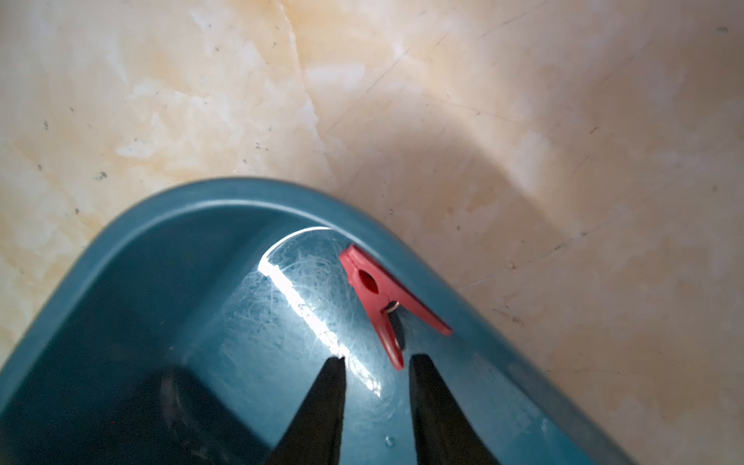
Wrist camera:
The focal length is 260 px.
Operator: how about the red clothespin located at <381, 293>, up or down from the gripper's centerline in the gripper cam?
(A) up
(B) down
Robot: A
Operator: Measured only along the gripper's pointing direction, how far away from the fingertips is the red clothespin located at <381, 293>?
(A) 13.4 centimeters
(B) 4.1 centimeters
(C) 7.4 centimeters
(D) 2.2 centimeters
Robot: D
